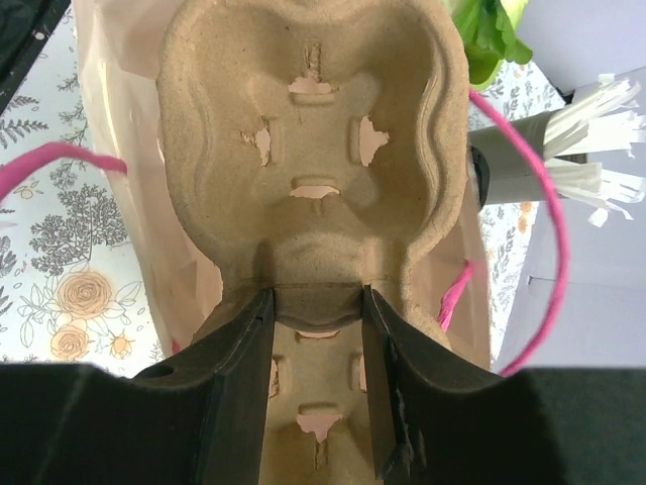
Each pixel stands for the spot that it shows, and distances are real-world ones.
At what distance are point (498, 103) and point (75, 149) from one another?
60.3cm

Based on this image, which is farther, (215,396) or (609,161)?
(609,161)

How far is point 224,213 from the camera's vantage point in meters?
0.149

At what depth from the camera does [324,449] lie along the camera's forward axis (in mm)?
167

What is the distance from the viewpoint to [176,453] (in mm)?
56

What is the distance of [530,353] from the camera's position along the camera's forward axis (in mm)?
623

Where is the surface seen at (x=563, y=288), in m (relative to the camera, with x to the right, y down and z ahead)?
(0.384, 0.066, 0.628)

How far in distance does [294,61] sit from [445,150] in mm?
67

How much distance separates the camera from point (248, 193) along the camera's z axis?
0.166 m

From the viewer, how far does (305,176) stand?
17.5 centimetres

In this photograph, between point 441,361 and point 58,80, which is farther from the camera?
point 58,80

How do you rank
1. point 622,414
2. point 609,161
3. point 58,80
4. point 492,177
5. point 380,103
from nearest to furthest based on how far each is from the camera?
1. point 622,414
2. point 380,103
3. point 58,80
4. point 492,177
5. point 609,161

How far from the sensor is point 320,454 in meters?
0.166

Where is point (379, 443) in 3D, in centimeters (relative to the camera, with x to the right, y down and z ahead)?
(1.4, 5.1, 10.3)

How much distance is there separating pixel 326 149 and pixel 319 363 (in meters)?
0.091

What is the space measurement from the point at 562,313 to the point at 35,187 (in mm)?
708

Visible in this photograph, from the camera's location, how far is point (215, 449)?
6.4 centimetres

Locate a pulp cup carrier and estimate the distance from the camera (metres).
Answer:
(313,131), 0.173 metres
